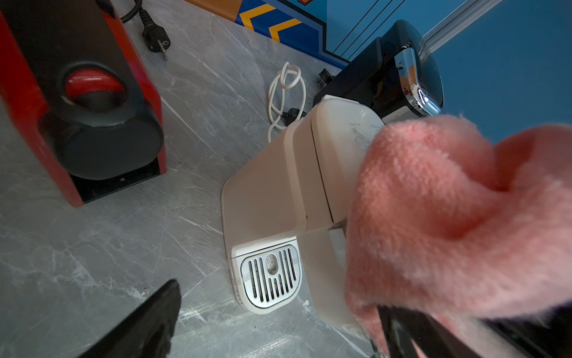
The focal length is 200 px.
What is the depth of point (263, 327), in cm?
30.1
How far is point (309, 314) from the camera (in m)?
0.345
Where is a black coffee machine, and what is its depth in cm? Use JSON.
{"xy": [392, 82], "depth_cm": 35.3}
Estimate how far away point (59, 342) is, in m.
0.198
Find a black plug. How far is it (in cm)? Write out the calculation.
Pixel: (155, 38)
Edges: (144, 38), (164, 29)
Apparent size = √((164 - 144)² + (38 - 29)²) = 22 px
Actual size ≈ 3.5 cm
Distance = focal length × actual size / apparent size = 200 × 3.5 / 22 = 31.8 cm
